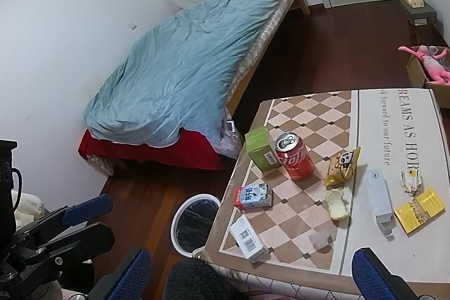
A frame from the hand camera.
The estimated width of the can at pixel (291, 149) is 6 centimeters.
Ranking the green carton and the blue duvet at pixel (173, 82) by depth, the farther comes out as the blue duvet.
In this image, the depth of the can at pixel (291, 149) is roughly 49 centimeters.
